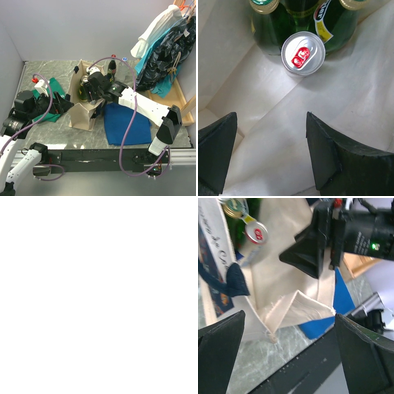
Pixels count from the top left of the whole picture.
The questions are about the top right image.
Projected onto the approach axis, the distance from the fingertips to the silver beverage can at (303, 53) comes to 3.5 inches.
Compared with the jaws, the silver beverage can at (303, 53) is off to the right.
